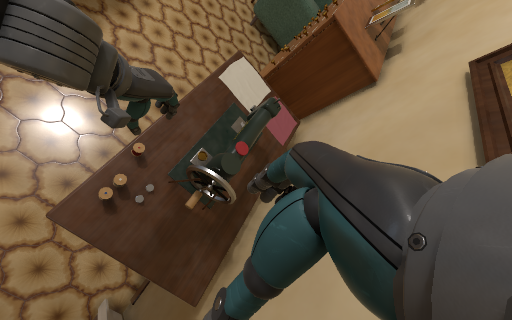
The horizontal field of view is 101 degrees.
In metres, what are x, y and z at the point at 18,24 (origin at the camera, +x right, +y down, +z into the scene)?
(-0.203, -0.116, 0.182)

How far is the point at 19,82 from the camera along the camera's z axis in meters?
1.091

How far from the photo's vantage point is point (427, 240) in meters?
0.045

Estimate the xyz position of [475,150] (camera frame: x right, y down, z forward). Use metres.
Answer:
(0.428, -0.019, 0.417)

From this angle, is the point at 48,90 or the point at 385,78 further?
the point at 48,90

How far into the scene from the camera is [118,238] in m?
0.558

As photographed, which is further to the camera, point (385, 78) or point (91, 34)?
point (385, 78)

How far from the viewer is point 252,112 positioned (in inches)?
29.51

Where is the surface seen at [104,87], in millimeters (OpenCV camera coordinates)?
(-185, -89, 261)

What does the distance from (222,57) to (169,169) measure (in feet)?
5.109

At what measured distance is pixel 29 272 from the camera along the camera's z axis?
964 millimetres

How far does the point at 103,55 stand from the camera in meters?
0.255

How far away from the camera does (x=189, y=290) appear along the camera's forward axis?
626 mm

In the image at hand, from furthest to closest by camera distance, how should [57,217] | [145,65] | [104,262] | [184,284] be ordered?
[145,65]
[104,262]
[184,284]
[57,217]

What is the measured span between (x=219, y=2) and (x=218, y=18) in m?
0.198

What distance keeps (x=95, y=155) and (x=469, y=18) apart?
5.862 ft

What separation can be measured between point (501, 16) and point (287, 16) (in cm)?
164.4

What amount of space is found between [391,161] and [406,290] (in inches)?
23.41

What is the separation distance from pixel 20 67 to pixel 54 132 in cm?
127.1

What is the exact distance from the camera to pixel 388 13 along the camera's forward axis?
0.892 m

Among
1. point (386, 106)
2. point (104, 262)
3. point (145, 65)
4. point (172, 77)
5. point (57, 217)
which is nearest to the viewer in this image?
point (57, 217)

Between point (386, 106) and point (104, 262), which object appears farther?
point (104, 262)

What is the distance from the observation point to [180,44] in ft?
5.546
